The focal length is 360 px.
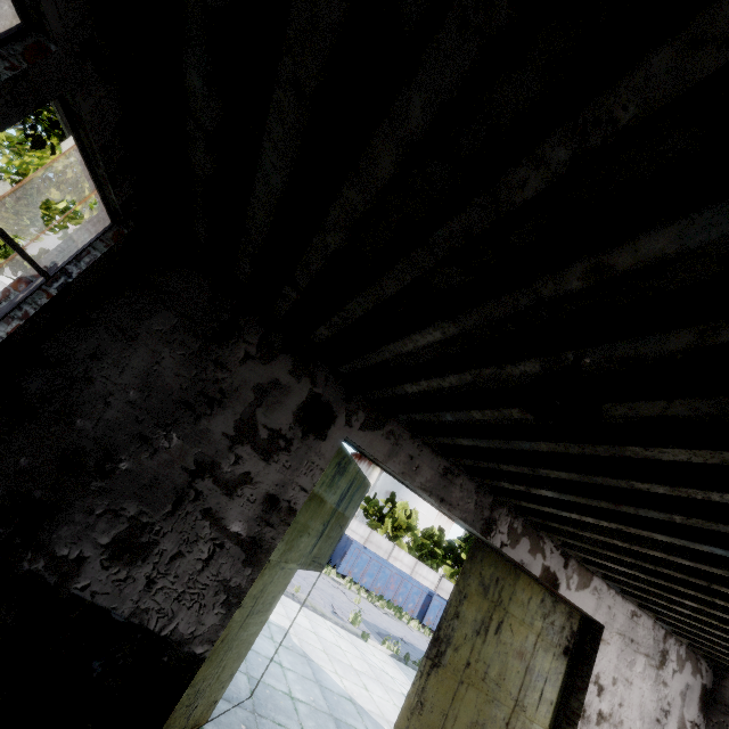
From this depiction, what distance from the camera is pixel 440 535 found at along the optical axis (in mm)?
40594

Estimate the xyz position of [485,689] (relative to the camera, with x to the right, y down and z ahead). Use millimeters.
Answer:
(1763, 4726, 5297)

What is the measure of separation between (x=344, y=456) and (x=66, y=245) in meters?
4.05

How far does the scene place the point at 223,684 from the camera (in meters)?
4.79

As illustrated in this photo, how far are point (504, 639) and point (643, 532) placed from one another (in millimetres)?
3173

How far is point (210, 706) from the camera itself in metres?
4.69

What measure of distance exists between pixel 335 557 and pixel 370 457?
78.0ft

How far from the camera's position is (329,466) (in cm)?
507

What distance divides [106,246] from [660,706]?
35.0 feet

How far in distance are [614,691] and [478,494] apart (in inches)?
162

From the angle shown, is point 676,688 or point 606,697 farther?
point 676,688

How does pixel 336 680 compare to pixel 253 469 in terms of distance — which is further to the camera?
pixel 336 680

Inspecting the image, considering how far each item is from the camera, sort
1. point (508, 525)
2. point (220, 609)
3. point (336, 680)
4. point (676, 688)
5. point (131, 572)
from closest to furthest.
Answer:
point (131, 572) < point (220, 609) < point (508, 525) < point (676, 688) < point (336, 680)

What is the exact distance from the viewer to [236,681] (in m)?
6.30

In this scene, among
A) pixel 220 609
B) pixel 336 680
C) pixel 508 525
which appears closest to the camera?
pixel 220 609

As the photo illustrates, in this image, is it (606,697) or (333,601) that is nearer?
(606,697)

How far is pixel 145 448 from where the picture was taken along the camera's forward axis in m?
3.82

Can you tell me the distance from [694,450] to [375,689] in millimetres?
11345

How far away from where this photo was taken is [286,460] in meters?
4.38

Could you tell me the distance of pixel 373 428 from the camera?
489cm

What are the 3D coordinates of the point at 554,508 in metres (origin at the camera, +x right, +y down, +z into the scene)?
(2.38, 1.81, 4.57)

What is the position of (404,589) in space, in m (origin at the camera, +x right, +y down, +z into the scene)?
(2.87, 15.97, 25.88)

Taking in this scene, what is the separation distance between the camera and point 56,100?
2.24 metres
